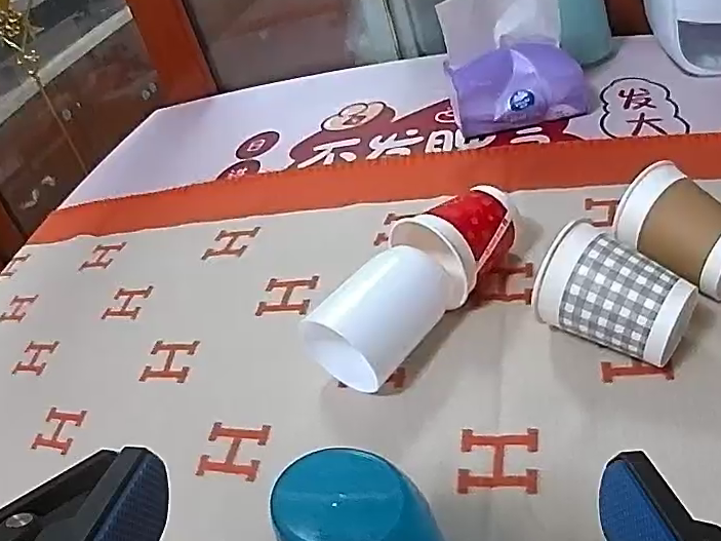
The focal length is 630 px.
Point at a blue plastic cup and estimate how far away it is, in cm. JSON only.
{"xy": [353, 526], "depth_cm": 23.4}
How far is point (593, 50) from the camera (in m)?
0.69
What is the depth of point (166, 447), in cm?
42.9
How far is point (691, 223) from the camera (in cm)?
37.9
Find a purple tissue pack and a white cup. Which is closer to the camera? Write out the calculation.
Purple tissue pack: at (518, 85), depth ≈ 60.8 cm
White cup: at (382, 312), depth ≈ 40.2 cm
Compare the depths: 40.2 < 60.8
Answer: white cup
